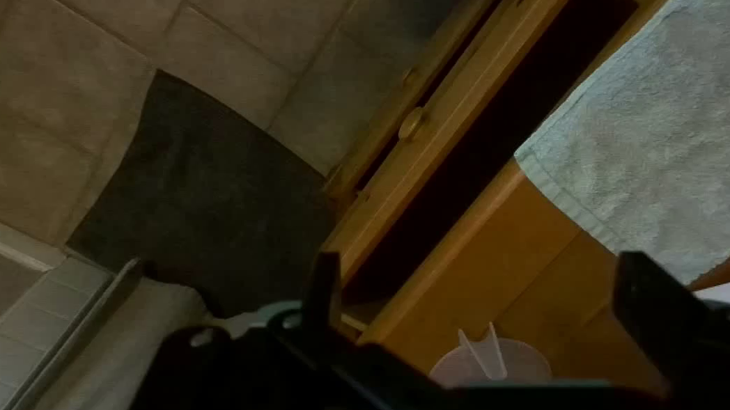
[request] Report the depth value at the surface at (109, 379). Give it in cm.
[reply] 111.6 cm
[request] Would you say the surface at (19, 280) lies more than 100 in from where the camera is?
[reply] no
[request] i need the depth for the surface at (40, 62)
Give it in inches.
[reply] 49.7 in
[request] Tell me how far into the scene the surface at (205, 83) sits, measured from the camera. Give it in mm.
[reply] 1287 mm
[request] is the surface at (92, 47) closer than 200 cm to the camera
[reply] yes
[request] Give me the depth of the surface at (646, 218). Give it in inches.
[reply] 17.9 in
